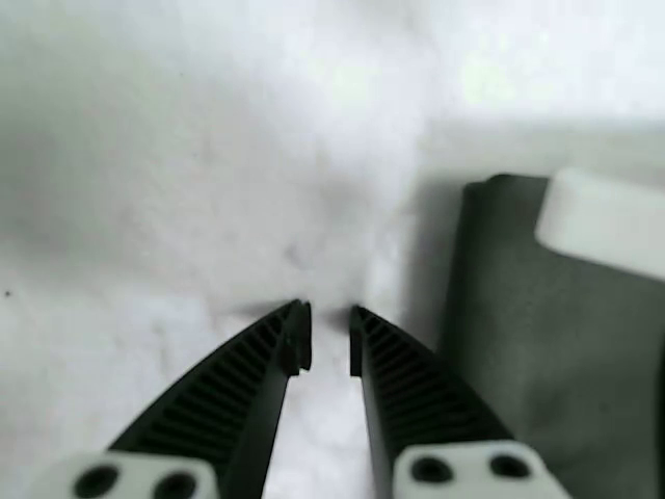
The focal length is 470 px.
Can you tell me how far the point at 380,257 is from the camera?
0.120 metres

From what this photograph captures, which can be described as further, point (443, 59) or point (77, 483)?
point (443, 59)

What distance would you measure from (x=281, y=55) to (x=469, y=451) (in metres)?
0.081

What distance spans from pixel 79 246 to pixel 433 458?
0.308ft

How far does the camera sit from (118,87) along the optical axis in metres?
0.097

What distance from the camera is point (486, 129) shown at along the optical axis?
10.1 cm

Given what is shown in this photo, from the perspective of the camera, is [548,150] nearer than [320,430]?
Yes

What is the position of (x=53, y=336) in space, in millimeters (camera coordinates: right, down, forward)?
(-76, 24, 128)

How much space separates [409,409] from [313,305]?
0.044 m

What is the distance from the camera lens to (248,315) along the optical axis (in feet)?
0.416

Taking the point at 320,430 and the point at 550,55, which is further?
the point at 320,430

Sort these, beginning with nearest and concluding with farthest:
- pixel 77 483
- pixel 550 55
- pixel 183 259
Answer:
pixel 77 483
pixel 550 55
pixel 183 259

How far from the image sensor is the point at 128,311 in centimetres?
12.5

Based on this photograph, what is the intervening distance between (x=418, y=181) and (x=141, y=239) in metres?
0.068

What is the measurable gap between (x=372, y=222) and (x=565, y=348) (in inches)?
2.51

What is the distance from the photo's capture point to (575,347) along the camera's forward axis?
0.127 meters

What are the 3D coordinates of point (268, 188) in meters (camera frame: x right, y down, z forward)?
(-0.015, -0.014, 0.109)

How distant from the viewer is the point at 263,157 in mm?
106

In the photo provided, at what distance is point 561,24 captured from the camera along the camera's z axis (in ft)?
0.297

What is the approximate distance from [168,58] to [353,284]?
68mm

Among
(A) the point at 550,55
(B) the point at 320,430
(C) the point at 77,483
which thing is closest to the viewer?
(C) the point at 77,483

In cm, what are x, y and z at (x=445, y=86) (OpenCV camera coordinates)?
(2.3, -3.3, 9.6)

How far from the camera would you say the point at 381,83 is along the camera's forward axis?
0.315ft
